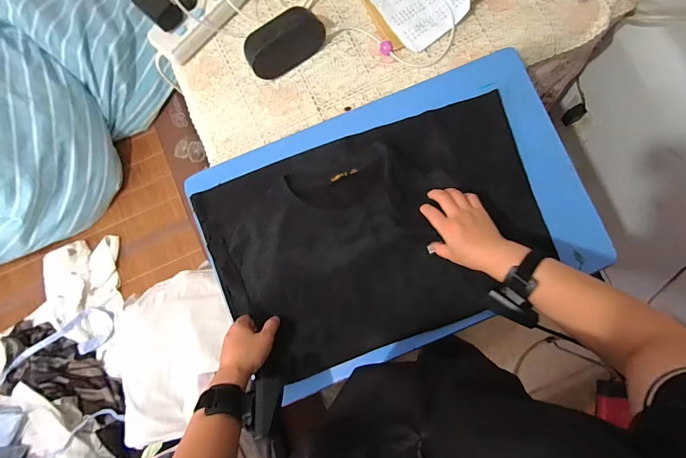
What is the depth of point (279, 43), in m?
0.585
